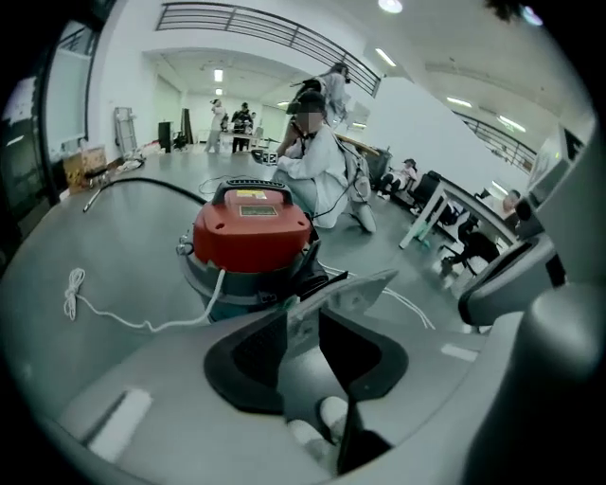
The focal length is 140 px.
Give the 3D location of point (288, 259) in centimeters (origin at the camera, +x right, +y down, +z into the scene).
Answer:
(-2.2, 2.8, 21.6)

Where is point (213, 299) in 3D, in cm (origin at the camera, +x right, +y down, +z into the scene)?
(-13.5, 8.9, 18.7)

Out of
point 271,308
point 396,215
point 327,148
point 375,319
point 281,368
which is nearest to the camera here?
point 271,308

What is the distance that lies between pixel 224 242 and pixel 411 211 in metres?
3.844

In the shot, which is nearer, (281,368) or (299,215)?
(299,215)

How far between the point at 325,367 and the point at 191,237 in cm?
55.0

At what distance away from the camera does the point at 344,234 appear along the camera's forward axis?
1.138 m

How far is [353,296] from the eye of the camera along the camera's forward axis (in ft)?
0.649

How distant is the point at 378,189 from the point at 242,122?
401.9cm

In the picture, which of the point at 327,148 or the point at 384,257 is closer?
the point at 327,148

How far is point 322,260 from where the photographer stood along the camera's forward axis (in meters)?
0.824

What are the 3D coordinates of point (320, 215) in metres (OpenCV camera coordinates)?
(0.120, -0.174, 0.961)

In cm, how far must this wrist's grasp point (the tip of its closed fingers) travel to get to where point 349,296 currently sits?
10.4

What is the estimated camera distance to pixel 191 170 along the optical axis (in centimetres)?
153.4

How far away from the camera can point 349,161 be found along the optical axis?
80.8cm

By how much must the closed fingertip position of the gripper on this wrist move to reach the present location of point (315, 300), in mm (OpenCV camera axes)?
(7, 14, 44)

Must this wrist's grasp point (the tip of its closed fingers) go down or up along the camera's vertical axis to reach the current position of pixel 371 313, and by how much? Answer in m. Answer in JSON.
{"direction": "down", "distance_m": 0.301}

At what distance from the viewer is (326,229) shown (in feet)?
3.670

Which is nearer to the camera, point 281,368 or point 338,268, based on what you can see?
point 281,368

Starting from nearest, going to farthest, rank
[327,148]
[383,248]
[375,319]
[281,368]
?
1. [281,368]
2. [375,319]
3. [327,148]
4. [383,248]

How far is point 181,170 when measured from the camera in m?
1.469

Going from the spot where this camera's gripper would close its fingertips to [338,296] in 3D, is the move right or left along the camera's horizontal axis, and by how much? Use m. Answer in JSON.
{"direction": "right", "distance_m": 0.038}

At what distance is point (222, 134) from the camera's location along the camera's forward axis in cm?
269.8

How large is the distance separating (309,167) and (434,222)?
71.12 inches

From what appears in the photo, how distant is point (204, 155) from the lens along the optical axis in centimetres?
239.7

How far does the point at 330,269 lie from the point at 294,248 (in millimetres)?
612

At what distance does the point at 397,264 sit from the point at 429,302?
0.370 m
